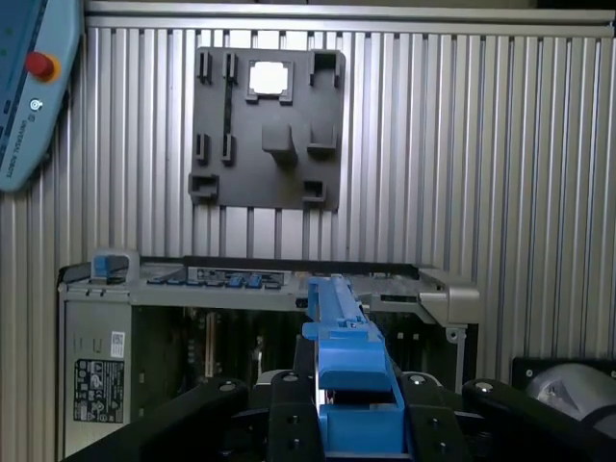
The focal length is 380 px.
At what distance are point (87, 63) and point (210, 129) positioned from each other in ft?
0.659

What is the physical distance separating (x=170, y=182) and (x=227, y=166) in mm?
84

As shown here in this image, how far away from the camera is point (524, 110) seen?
52.8 cm

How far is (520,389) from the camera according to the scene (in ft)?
1.773

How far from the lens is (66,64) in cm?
49.1

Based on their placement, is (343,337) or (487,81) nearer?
(343,337)

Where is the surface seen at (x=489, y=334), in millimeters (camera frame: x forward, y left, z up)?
(543, -261, -141)

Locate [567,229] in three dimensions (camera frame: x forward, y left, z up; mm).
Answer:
(530, -365, 10)

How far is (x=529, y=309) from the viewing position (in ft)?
1.767

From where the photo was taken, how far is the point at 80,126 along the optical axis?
0.528 m

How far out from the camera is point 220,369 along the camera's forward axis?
524 mm

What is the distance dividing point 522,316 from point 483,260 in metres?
0.100

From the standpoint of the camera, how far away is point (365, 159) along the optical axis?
0.530 m

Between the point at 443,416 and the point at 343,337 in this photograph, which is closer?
the point at 443,416

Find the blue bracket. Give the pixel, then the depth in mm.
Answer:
[350, 376], 107 mm

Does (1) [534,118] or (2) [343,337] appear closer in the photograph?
(2) [343,337]

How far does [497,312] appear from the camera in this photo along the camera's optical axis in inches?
21.23

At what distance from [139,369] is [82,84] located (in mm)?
400

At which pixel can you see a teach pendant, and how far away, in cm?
(30,88), 49.1 cm
